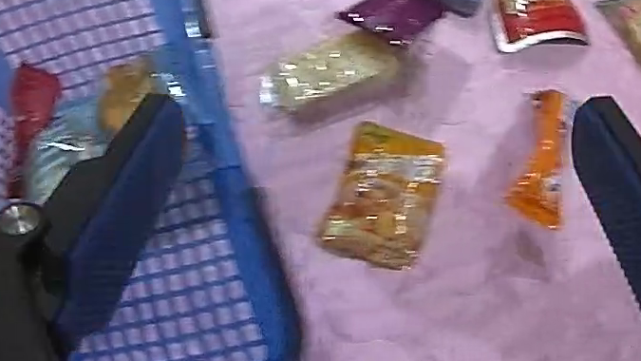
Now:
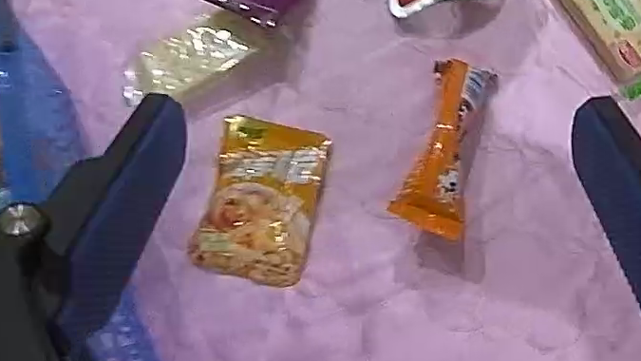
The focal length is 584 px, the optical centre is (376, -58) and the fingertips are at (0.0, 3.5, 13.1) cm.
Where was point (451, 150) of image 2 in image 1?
[555, 158]
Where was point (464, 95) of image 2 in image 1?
[561, 119]
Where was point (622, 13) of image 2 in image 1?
out of view
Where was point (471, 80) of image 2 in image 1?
[566, 107]
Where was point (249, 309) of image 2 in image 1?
[367, 288]
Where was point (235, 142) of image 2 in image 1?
[364, 145]
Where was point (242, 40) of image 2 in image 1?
[375, 59]
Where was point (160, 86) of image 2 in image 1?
[295, 93]
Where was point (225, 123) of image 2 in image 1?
[356, 129]
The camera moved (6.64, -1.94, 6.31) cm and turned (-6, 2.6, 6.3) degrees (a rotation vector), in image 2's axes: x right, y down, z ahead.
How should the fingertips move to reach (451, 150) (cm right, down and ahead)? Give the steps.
In image 1: (555, 158)
Lens distortion: too large to triangulate
Depth ≈ 27.2 cm
Right of the camera ≈ 3.7 cm
Down from the camera ≈ 10.2 cm
Offset = (right, down, depth) − fingertips = (3.7, 10.2, 27.2) − (0.0, 3.5, 13.1) = (3.7, 6.7, 14.1) cm
Is that point where the fingertips would close? no
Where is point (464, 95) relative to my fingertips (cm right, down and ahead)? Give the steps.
In image 1: (561, 119)
Lens distortion: too large to triangulate
Depth ≈ 29.9 cm
Right of the camera ≈ 4.7 cm
Down from the camera ≈ 8.1 cm
Offset = (right, down, depth) − fingertips = (4.7, 8.1, 29.9) − (0.0, 3.5, 13.1) = (4.7, 4.6, 16.8) cm
Is that point where the fingertips would close? no
